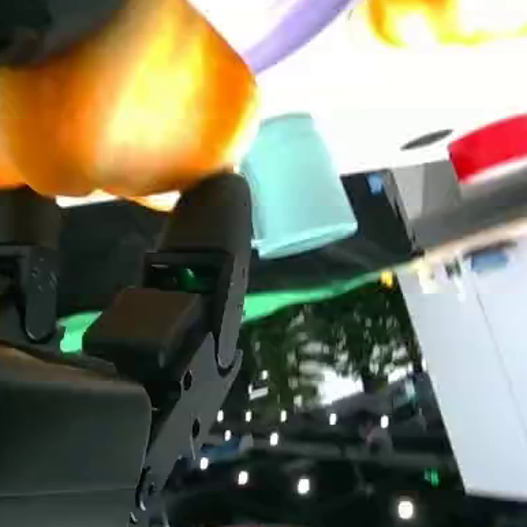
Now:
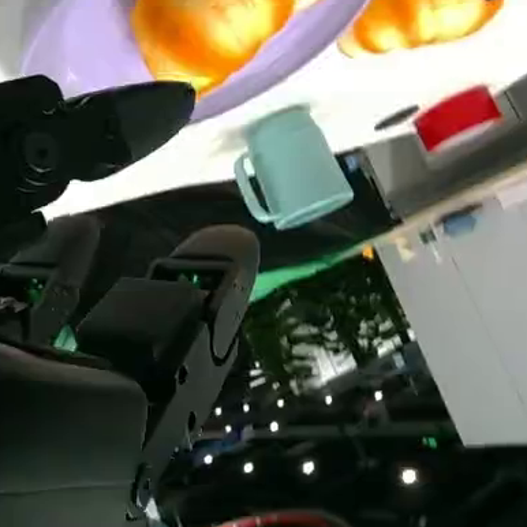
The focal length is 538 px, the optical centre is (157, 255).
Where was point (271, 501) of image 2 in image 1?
[260, 514]
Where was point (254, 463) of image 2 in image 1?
[249, 474]
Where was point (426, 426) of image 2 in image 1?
[430, 460]
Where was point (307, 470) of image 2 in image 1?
[302, 488]
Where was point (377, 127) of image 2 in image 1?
[404, 148]
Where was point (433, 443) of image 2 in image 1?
[435, 478]
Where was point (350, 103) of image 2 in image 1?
[369, 115]
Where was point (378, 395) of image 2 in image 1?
[384, 421]
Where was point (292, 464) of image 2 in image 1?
[288, 480]
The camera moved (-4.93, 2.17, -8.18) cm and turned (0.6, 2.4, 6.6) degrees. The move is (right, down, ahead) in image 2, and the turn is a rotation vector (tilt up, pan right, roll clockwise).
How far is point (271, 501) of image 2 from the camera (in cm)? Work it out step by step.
Same point in image 1: (260, 514)
Lens distortion: small
With the camera's turn undone = (260, 514) rotated by (-0.6, -2.4, -6.6) degrees = (267, 507)
Disparity in y = 507 - 501 = 6 px, too small to triangulate
Estimated depth ~ 489.6 cm
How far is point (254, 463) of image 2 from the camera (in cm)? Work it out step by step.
Same point in image 1: (249, 474)
Lens distortion: small
With the camera's turn undone = (249, 474) rotated by (-0.6, -2.4, -6.6) degrees = (251, 468)
Disparity in y = 468 - 463 = 5 px, too small to triangulate
Estimated depth ~ 515.2 cm
